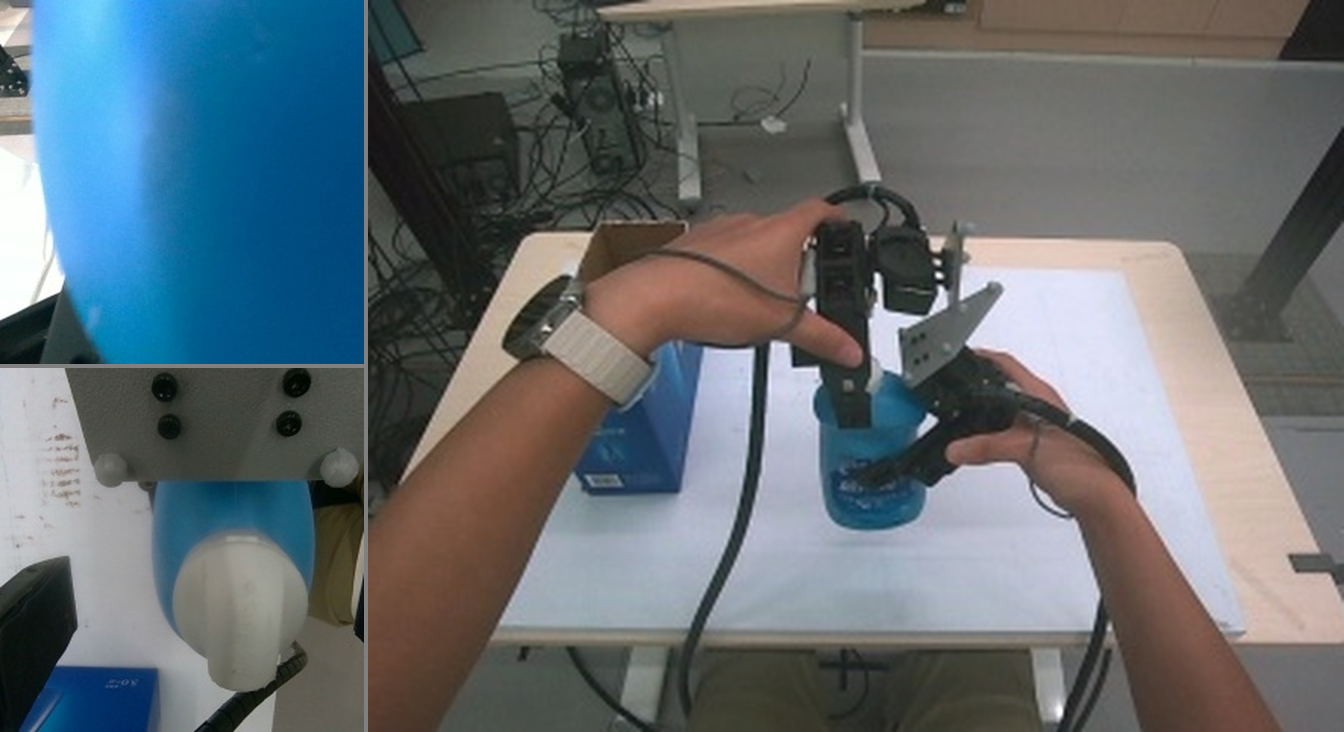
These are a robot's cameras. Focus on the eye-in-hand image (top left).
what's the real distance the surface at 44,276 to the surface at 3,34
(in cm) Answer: 192 cm.
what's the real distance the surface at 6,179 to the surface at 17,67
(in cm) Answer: 133 cm.
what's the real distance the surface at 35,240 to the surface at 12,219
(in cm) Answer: 3 cm.
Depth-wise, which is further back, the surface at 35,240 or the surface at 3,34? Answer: The surface at 3,34.
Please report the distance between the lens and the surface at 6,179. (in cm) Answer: 41 cm.
